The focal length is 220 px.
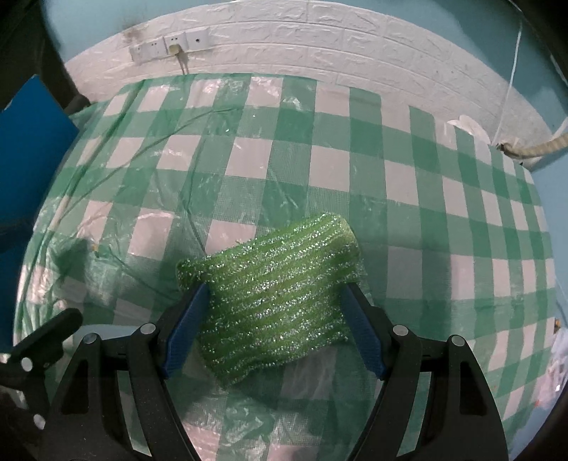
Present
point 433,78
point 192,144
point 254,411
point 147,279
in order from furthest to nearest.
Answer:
point 433,78 > point 192,144 > point 147,279 > point 254,411

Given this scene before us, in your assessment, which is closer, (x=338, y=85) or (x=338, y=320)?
(x=338, y=320)

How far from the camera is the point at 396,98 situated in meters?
0.504

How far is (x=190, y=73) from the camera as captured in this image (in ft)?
1.869

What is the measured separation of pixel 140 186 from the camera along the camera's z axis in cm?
14.4

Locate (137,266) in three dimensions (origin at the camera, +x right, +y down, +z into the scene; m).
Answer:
(-0.091, 0.025, 0.124)

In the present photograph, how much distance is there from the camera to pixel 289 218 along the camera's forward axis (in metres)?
0.139

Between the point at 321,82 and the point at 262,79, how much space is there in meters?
0.053

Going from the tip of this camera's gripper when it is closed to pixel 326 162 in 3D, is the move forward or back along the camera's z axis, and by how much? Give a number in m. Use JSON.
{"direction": "forward", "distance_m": 0.022}

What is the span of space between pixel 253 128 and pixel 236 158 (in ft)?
0.100

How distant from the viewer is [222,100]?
167 millimetres

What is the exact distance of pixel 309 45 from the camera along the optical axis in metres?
0.433

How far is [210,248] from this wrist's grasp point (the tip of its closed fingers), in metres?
0.048

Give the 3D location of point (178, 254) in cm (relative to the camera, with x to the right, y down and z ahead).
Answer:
(-6.1, 1.6, 12.9)

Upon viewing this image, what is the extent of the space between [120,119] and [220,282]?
19.7 centimetres

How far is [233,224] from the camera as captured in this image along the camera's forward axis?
0.137m

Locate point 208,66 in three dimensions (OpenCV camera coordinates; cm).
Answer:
(-21.4, -53.0, 54.4)

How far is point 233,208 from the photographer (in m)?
0.141

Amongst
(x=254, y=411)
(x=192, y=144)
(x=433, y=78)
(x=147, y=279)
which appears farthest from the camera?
(x=433, y=78)

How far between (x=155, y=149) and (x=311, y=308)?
16.8cm

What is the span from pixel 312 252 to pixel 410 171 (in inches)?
4.35

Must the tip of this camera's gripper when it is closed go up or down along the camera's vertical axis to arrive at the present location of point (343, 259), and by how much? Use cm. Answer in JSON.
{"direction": "up", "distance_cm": 2.0}

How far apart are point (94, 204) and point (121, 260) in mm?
61

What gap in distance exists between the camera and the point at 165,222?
0.447ft

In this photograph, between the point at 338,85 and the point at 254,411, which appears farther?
the point at 338,85

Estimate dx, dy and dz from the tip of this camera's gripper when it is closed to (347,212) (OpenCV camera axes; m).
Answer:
(0.047, -0.048, 0.011)

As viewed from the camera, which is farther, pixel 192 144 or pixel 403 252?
pixel 192 144
